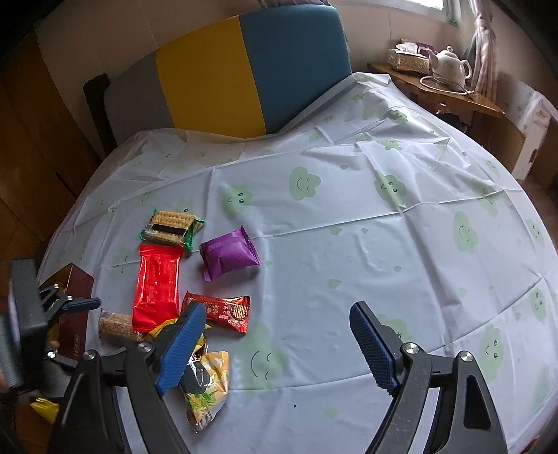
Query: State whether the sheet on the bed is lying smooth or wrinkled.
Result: The sheet is spread out but wrinkled.
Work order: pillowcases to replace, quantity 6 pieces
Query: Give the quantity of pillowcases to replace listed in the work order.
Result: The work order lists 6 pieces.
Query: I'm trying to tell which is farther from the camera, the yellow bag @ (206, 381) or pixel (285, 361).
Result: Pixel (285, 361)
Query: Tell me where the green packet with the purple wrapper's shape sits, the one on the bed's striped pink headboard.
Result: The headboard is not striped pink; it has grey, yellow and blue panels.
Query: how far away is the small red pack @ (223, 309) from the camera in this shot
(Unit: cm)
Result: Approximately 20.2 centimeters
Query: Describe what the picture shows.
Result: Several colourful snack packets lie on a white sheet with a green pattern, with black gripper jaws in the foreground and a small wooden table holding a white kettle in the background.
